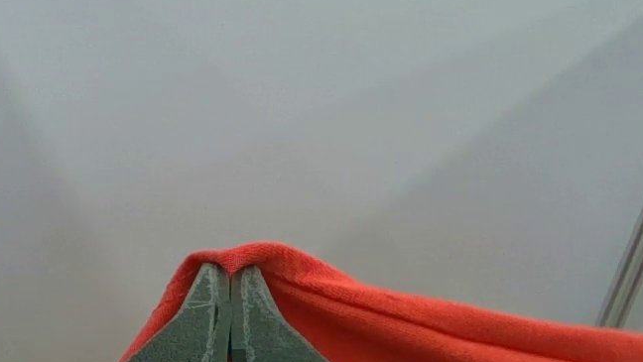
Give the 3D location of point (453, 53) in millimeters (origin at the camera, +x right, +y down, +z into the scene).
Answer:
(173, -170, 896)

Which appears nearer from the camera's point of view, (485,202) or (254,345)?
(254,345)

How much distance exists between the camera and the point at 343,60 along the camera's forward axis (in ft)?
2.77

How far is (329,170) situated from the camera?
0.89 meters

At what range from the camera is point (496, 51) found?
918mm

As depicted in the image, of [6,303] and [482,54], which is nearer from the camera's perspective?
[6,303]

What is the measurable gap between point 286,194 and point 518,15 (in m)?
0.40

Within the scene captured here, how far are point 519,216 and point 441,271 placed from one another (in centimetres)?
14.6

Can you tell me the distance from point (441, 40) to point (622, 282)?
1.830 ft

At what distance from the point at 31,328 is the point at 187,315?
0.81 metres

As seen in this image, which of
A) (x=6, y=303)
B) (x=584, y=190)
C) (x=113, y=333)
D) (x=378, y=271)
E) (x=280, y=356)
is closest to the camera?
(x=280, y=356)

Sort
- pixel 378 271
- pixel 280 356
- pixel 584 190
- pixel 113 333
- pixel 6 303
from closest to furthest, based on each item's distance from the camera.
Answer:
pixel 280 356 < pixel 6 303 < pixel 113 333 < pixel 378 271 < pixel 584 190

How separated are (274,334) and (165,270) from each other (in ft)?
2.58

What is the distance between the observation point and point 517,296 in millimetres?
1079

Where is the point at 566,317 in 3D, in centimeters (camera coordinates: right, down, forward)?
(40.4, 23.1, 113.4)

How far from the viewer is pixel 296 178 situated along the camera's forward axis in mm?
873

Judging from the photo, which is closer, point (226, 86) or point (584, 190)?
point (226, 86)

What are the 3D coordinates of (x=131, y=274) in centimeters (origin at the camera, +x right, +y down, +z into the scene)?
(-25.5, 12.5, 83.4)

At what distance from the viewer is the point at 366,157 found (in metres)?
0.90

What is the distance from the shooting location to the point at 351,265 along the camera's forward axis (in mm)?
951

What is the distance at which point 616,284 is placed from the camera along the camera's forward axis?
1.15 m

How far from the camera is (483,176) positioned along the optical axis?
3.211ft

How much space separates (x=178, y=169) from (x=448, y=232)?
421 millimetres
